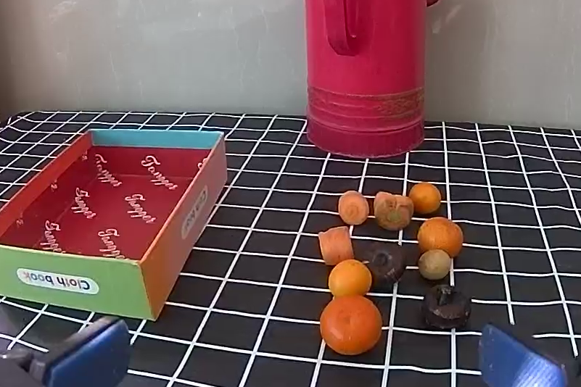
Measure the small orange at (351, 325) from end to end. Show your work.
Actual size: about 4.2 cm
Edges: (320, 325), (381, 325)
Size in the image = 381 - 320 = 61 px
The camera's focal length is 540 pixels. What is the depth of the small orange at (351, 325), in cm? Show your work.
Depth = focal length * actual size / size in the image = 540 * 4.2 / 61 = 37.2 cm
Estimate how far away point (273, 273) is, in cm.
45.1
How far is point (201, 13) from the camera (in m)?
0.74
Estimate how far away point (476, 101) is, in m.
0.72
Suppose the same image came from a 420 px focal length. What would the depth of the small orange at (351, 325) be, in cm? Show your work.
Depth = focal length * actual size / size in the image = 420 * 4.2 / 61 = 28.9 cm
